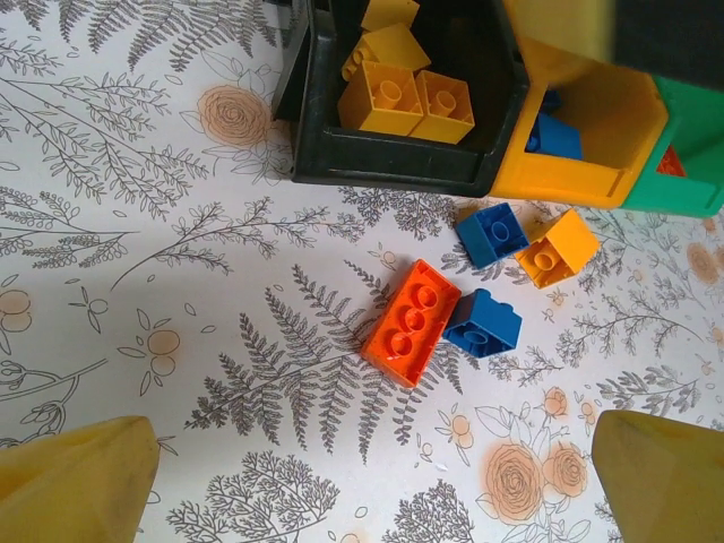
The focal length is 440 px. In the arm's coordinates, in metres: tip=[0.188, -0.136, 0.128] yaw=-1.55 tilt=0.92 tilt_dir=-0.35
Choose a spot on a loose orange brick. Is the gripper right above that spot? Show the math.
Loose orange brick: at (411, 320)
Going straight down, the gripper lands at: (258, 443)
Gap right in the image ≈ 0.075 m
Gap up in the image ≈ 0.062 m
Image right, in the arm's axes = (cos(yaw), sin(yaw)) = (cos(-1.55), sin(-1.55)) = (0.021, -1.000)
Image up, in the arm's axes = (-sin(yaw), cos(yaw)) = (1.000, 0.021)
Move = gap right × image right + gap up × image up = 0.075 × (0.021, -1.000) + 0.062 × (1.000, 0.021) = (0.064, -0.074) m
Target = tip + move = (0.188, -0.136) + (0.064, -0.074) = (0.252, -0.210) m
Length of the move = √(0.064² + (-0.074)²) = 0.098 m
Lined up (within 0.02 m)? 0.098 ≥ 0.02, so no
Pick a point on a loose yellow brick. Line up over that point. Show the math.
Loose yellow brick: at (554, 246)
Going straight down, the gripper lands at: (258, 443)
Gap right in the image ≈ 0.164 m
Gap up in the image ≈ 0.112 m
Image right, in the arm's axes = (cos(yaw), sin(yaw)) = (cos(-1.55), sin(-1.55)) = (0.021, -1.000)
Image up, in the arm's axes = (-sin(yaw), cos(yaw)) = (1.000, 0.021)
Move = gap right × image right + gap up × image up = 0.164 × (0.021, -1.000) + 0.112 × (1.000, 0.021) = (0.115, -0.162) m
Target = tip + move = (0.188, -0.136) + (0.115, -0.162) = (0.303, -0.298) m
Length of the move = √(0.115² + (-0.162)²) = 0.199 m
Lined up before moving (within 0.02 m)? 0.199 ≥ 0.02, so no
